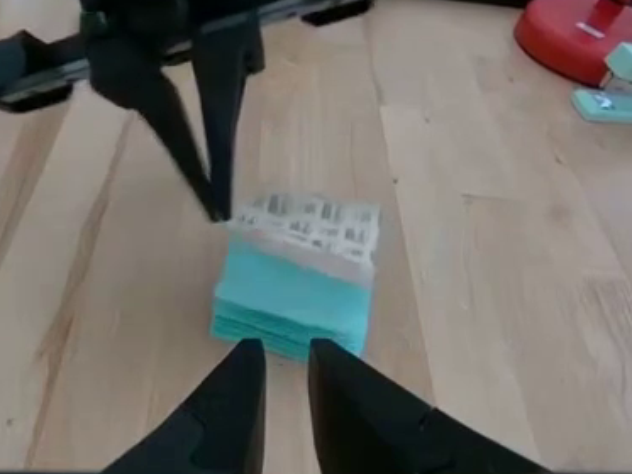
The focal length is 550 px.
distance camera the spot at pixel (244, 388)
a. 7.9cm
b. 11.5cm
a
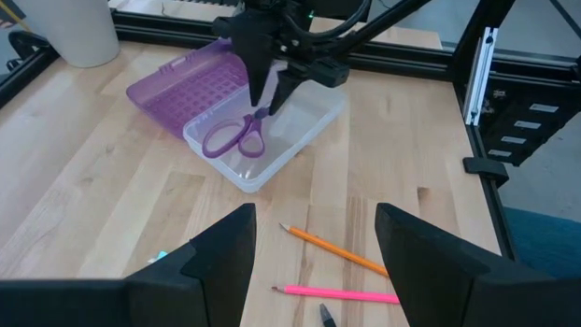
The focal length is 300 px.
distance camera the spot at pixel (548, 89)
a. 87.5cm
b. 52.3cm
b
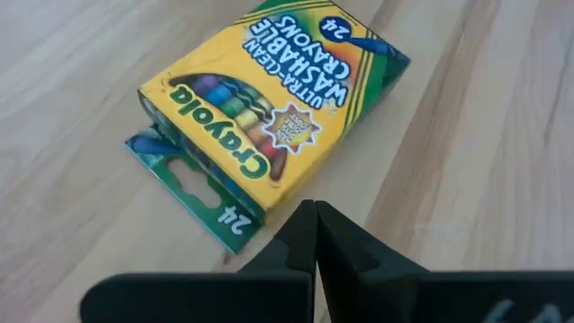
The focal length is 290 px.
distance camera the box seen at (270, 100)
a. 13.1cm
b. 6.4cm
a
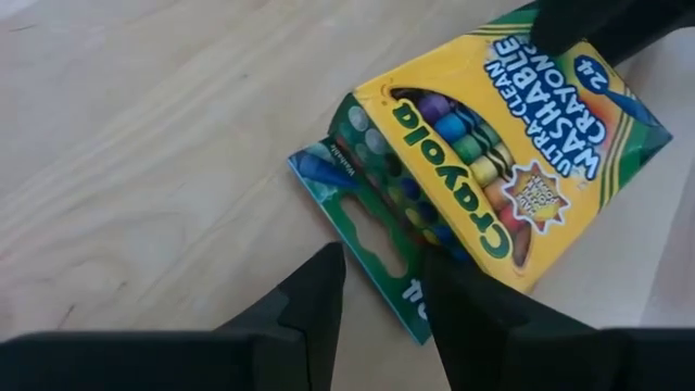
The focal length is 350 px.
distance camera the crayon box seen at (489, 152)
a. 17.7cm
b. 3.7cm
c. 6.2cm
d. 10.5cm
d
